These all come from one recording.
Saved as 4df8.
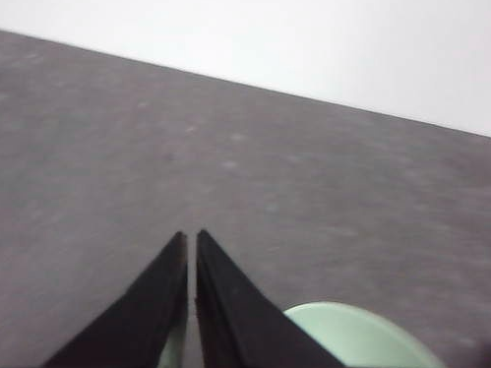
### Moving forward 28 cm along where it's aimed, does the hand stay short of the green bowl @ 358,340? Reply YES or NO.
NO

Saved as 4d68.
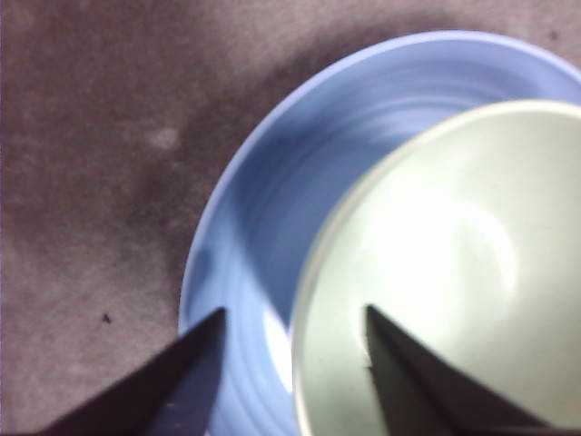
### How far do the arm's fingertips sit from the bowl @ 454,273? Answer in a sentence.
I'd put it at 8.0 cm.

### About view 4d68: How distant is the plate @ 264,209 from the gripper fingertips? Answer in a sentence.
The fingertips are 4.4 cm from the plate @ 264,209.

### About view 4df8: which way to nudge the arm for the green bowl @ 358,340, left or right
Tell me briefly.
Right, that's it.

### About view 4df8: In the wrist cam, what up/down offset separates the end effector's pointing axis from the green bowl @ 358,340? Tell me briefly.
Approximately 16.9 cm down.

